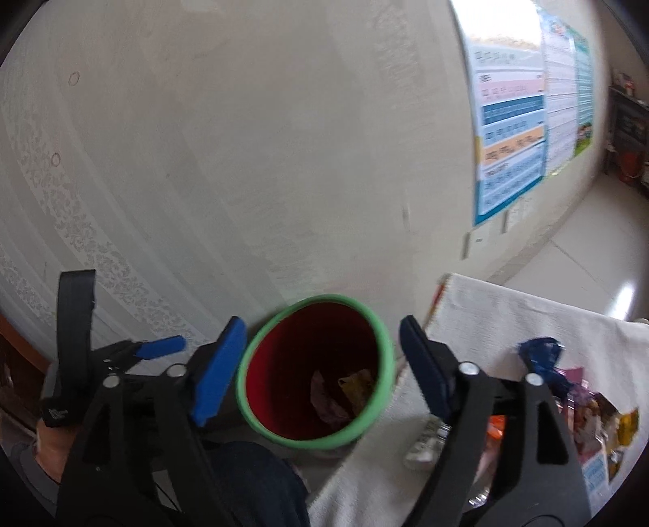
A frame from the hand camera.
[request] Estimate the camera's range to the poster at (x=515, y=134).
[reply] Depth: 401 millimeters.
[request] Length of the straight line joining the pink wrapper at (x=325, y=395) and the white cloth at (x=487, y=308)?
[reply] That's roughly 363 millimeters.
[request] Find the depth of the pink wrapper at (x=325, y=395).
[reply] Close to 469 millimeters.
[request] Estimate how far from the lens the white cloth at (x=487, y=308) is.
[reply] I'd say 320 millimeters.
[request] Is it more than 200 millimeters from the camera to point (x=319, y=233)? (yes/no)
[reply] Yes.
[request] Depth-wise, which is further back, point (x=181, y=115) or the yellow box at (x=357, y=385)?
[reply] Probably the yellow box at (x=357, y=385).
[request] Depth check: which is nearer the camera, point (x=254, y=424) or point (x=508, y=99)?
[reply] Point (x=254, y=424) is closest.
